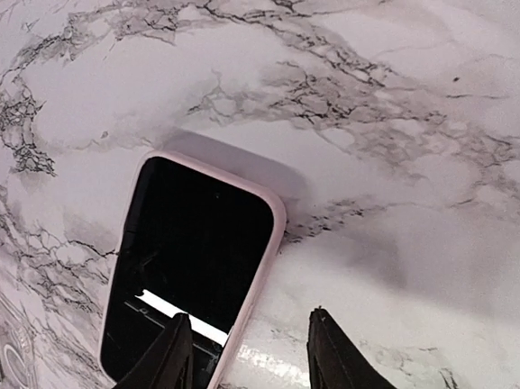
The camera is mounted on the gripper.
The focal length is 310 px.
Query: Suppose the phone at column 204, row 229 doesn't move. Would the gripper need to move left to come in line with it?
A: Yes
B: No
Result: A
Query: Is the lateral offset of the pale pink case at column 268, row 195 from the gripper's approach axis at most 4 cm?
A: No
B: Yes
Result: B
